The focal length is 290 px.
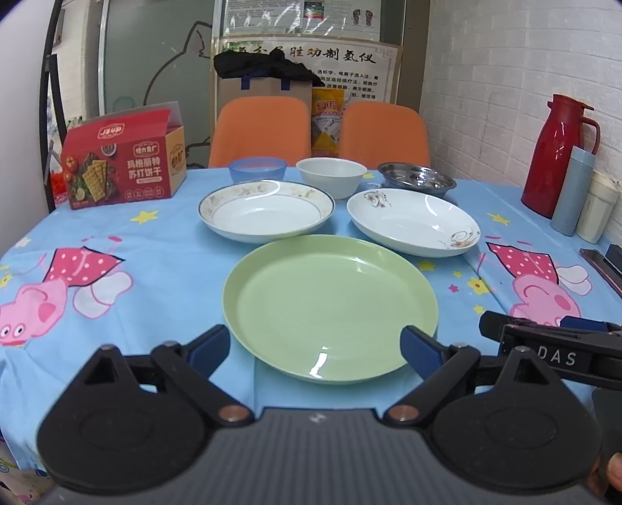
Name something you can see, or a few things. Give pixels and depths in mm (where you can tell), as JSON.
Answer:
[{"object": "gold-rimmed white plate", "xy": [266, 210], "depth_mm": 393}, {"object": "white bowl", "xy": [331, 177], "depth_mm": 404}, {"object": "blue bowl", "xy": [257, 169]}, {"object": "green plate", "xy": [331, 307], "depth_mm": 243}, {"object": "red cracker box", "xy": [123, 165], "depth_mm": 375}, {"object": "white flower-pattern plate", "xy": [414, 222], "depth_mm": 393}]

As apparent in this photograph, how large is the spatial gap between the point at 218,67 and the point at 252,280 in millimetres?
1202

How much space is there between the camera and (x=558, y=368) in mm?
109

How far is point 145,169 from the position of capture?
15.38 inches

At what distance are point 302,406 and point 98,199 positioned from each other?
1.590 ft

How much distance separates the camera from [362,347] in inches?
8.17

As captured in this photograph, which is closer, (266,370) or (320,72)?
(266,370)

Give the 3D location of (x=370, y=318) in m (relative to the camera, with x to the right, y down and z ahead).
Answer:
(0.041, 0.050, 0.234)

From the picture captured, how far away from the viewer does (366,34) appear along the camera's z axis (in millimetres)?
1093

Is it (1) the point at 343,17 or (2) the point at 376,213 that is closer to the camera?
(2) the point at 376,213

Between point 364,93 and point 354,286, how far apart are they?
1.345 metres

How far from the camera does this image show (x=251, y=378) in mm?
177

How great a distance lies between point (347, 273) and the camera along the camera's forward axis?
11.15 inches

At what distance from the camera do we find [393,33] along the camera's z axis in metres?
1.092

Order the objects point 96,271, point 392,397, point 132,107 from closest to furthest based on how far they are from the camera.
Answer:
point 392,397 → point 96,271 → point 132,107

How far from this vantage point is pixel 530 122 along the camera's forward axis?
611 mm

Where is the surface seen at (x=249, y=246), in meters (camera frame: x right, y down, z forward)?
(-0.079, -0.014, 0.316)

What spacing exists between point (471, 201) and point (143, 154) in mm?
597
